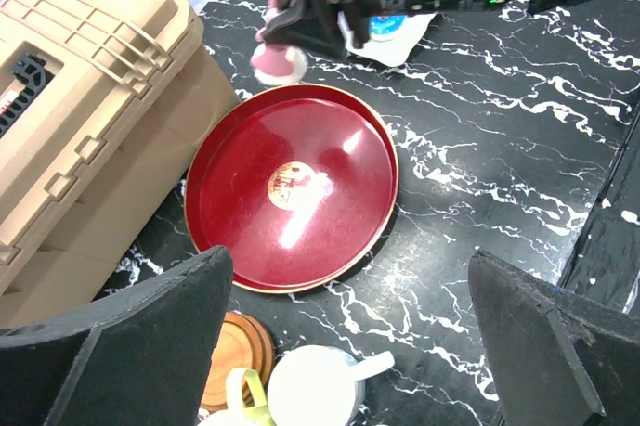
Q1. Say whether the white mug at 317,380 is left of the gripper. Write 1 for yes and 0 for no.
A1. 1

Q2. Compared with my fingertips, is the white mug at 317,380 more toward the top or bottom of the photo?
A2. Bottom.

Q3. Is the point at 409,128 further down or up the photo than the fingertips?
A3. Up.

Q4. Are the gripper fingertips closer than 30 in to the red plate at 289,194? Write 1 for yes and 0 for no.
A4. 1

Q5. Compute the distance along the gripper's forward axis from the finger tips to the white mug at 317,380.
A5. About 3.7 cm.

